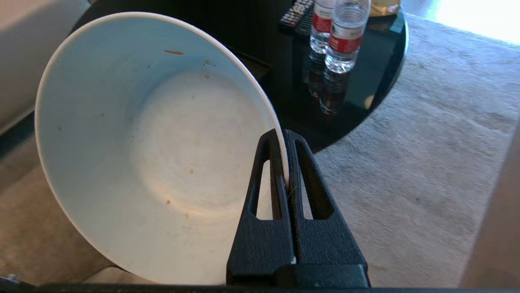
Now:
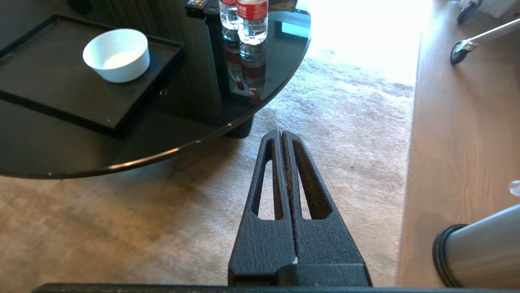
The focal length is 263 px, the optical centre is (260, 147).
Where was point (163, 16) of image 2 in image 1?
[256, 32]
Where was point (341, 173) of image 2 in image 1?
[404, 203]
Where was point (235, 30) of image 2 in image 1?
[323, 54]
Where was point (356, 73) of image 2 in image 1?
[444, 94]
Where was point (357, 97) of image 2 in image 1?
[440, 122]
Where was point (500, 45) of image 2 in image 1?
out of view
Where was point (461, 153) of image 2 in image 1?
out of view
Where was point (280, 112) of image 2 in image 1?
hidden
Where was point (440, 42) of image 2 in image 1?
out of view
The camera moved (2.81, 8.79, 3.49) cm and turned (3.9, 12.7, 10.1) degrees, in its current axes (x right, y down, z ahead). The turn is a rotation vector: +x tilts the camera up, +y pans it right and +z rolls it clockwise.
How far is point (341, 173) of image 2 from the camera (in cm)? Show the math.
Same point in image 1: (404, 203)
Lens distortion: small
Without the rotation = (404, 203) rotated by (-3.9, -12.7, -10.1) degrees = (345, 197)
Shift in y = 197 − 173 = 24 px
Pixels from centre = 197 − 147 = 50 px
Depth = (focal length × move down − pixels from centre × move ahead) ÷ shift = (263 × 8.79 − 50 × 3.49) ÷ 24 = (2311.77 − 174.5) ÷ 24 = 2137.27 ÷ 24 = 89.1 cm
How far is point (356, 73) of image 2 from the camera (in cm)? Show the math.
Same point in image 1: (444, 94)
Lens distortion: small
Without the rotation = (444, 94) rotated by (-3.9, -12.7, -10.1) degrees = (358, 94)
Shift in y = 94 − 73 = 21 px
Pixels from centre = 94 − 147 = -53 px
Depth = (focal length × move down − pixels from centre × move ahead) ÷ shift = (263 × 8.79 − (-53) × 3.49) ÷ 21 = (2311.77 − (-184.97)) ÷ 21 = 2496.74 ÷ 21 = 118.9 cm
